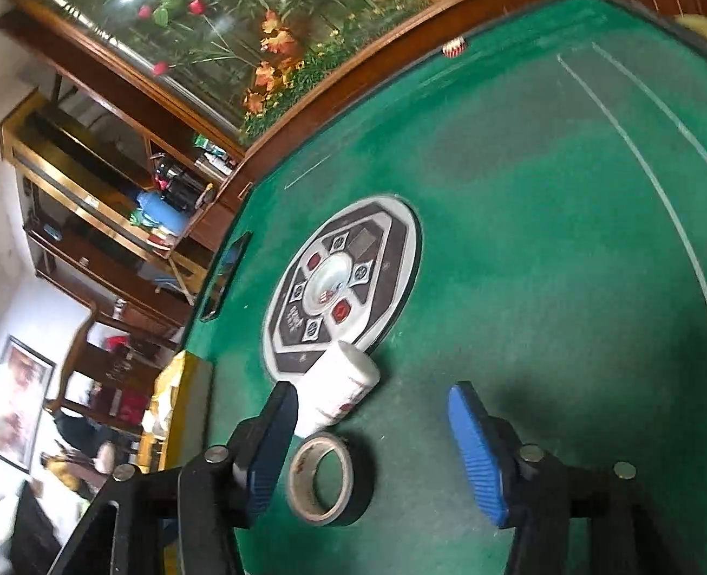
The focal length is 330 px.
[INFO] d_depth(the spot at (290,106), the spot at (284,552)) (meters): 1.06
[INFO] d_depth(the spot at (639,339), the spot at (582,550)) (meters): 0.03
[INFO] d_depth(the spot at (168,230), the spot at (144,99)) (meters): 0.55
